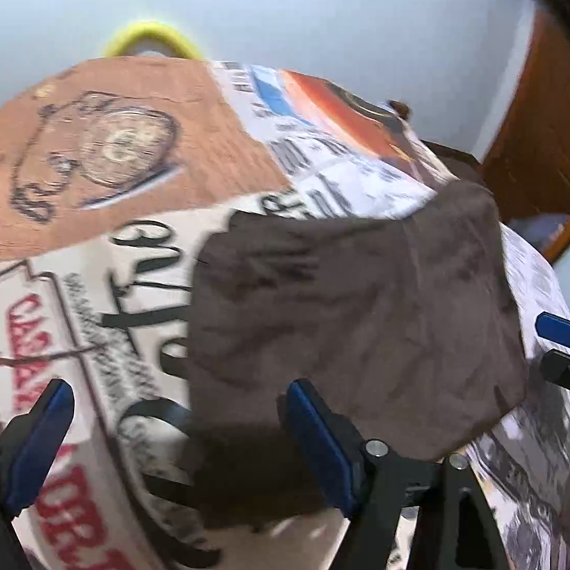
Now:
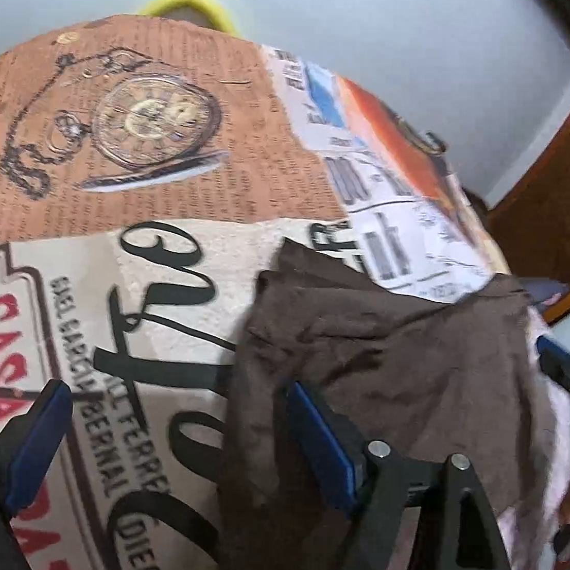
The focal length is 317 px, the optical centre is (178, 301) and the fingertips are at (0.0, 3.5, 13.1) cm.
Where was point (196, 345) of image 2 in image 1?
[173, 294]
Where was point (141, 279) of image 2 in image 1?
[129, 260]
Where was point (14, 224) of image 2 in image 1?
[29, 244]
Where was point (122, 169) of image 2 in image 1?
[107, 189]
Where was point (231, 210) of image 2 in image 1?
[194, 200]
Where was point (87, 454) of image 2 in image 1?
[99, 385]
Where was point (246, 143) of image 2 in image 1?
[202, 147]
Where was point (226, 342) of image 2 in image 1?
[193, 288]
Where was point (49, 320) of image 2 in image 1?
[65, 303]
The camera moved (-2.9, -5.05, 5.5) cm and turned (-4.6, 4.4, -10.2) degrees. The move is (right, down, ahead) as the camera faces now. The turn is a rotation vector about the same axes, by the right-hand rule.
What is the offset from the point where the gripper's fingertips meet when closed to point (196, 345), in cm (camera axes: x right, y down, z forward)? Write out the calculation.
Same point in image 1: (173, 294)
Lens distortion: small
Corrected for the turn = (173, 294) rotated by (4.6, -4.4, 10.2) degrees = (152, 266)
Parallax in y = 266 - 345 = -79 px
Pixels from centre = 266 - 301 = -35 px
Depth = (focal length × move down - pixels from centre × move ahead) / parallax = (317 × (-5.05) - (-35) × 5.5) / (-79) = (-1600.85 - (-192.5)) / (-79) = -1408.35 / (-79) = 17.8 cm
Right of the camera = (x - centre x) × depth / focal length = (196 - 178) × 17.8 / 317 = 1.0 cm
Down from the camera = (y - centre y) × depth / focal length = (345 - 301) × 17.8 / 317 = 2.5 cm
Offset = (right, down, depth) - fingertips = (1.0, 2.5, 17.8) - (0.0, 3.5, 13.1) = (1.0, -1.0, 4.7) cm
Would the fingertips close on that exact spot? no
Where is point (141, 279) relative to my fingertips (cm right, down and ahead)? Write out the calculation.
Same point in image 1: (129, 260)
Lens distortion: small
Corrected for the turn = (129, 260) rotated by (4.6, -4.4, 10.2) degrees = (114, 223)
Parallax in y = 223 - 279 = -56 px
Pixels from centre = 223 - 301 = -78 px
Depth = (focal length × move down - pixels from centre × move ahead) / parallax = (317 × (-5.05) - (-78) × 5.5) / (-56) = (-1600.85 - (-429)) / (-56) = -1171.85 / (-56) = 20.9 cm
Right of the camera = (x - centre x) × depth / focal length = (141 - 178) × 20.9 / 317 = -2.4 cm
Down from the camera = (y - centre y) × depth / focal length = (279 - 301) × 20.9 / 317 = -1.5 cm
Offset = (right, down, depth) - fingertips = (-2.4, -1.5, 20.9) - (0.0, 3.5, 13.1) = (-2.4, -5.0, 7.8) cm
Would the fingertips close on that exact spot? no
